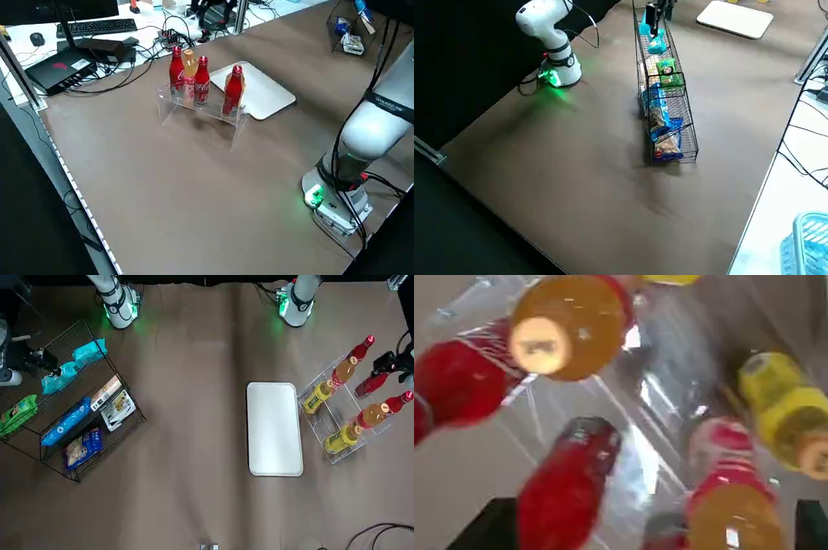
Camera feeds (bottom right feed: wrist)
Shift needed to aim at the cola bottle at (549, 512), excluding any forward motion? Shift it 69 mm to the left and 52 mm down.
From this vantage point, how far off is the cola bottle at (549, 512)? Somewhere near 264 mm.
